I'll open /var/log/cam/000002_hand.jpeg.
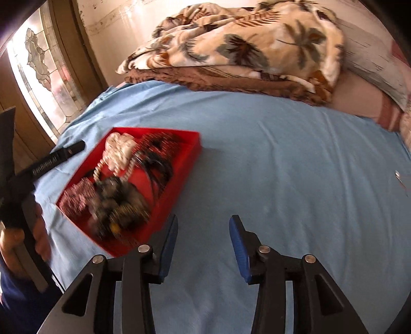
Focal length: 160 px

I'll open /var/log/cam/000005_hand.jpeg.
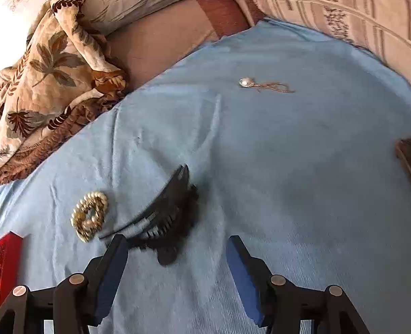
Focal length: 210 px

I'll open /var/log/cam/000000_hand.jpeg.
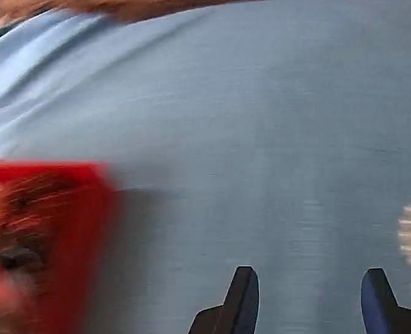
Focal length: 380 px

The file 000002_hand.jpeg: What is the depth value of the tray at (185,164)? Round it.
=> 0.24 m.
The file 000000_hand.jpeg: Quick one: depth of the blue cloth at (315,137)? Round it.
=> I'd say 0.25 m.
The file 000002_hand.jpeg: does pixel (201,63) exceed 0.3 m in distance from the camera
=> Yep
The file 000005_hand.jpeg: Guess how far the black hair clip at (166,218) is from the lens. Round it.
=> 0.18 m.
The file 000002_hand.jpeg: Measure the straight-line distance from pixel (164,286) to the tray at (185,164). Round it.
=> Somewhere around 0.17 m.
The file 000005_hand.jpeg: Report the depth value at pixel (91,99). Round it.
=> Looks like 0.44 m.
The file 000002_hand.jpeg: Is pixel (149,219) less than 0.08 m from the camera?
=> Nope
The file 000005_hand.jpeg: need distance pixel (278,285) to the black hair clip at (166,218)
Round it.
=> My estimate is 0.13 m.
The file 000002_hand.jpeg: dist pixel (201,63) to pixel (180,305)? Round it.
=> It comes to 0.55 m.
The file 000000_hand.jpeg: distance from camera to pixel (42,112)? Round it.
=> Maybe 0.40 m.
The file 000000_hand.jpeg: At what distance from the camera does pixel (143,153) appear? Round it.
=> I'd say 0.30 m.
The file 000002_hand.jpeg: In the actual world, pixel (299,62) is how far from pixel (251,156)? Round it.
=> Around 0.34 m, point to point.
